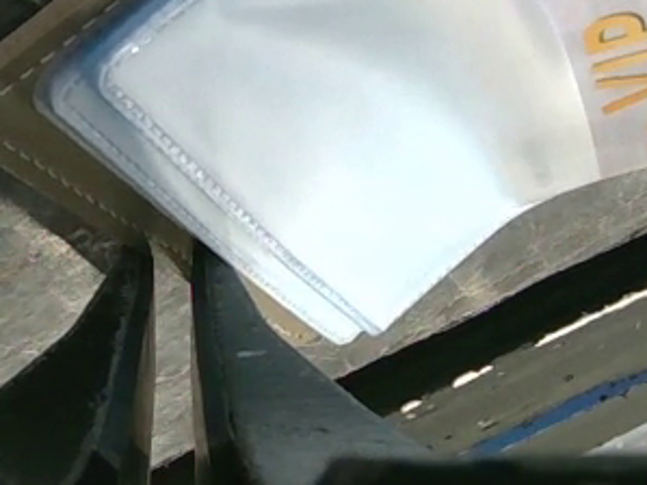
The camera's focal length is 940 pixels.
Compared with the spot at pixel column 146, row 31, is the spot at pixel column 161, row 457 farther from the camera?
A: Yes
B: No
A

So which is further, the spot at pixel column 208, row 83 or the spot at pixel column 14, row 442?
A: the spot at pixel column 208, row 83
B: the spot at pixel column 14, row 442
A

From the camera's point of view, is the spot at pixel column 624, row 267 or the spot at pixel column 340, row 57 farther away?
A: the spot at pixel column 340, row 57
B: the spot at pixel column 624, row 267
B

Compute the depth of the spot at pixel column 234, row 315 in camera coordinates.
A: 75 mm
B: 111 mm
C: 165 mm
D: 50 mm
B

